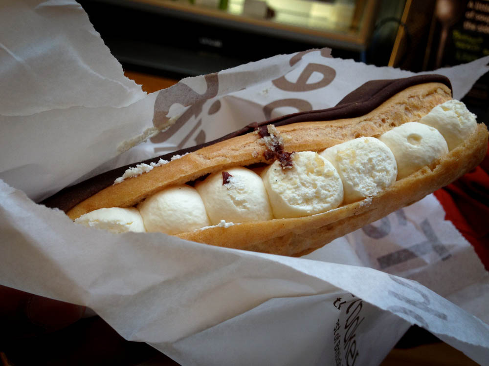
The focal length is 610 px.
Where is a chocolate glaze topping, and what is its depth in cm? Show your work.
Location: (336, 112)
Opposite edges: (43, 203), (445, 77)
Apparent span = sqrt((445 - 43)**2 + (203 - 77)**2) = 421 px
Physical span ~ 14.8 cm
Distance = focal length * physical span / apparent span = 610 * 14.8 / 421 = 21.4 cm
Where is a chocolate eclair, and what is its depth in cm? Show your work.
Location: (301, 171)
Opposite edges: (48, 205), (486, 130)
Apparent span = sqrt((486 - 48)**2 + (205 - 130)**2) = 444 px
Physical span ~ 14.6 cm
Distance = focal length * physical span / apparent span = 610 * 14.6 / 444 = 20.1 cm
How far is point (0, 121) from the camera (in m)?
0.183
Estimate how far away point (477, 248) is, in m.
0.250
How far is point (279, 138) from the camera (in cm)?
20.2
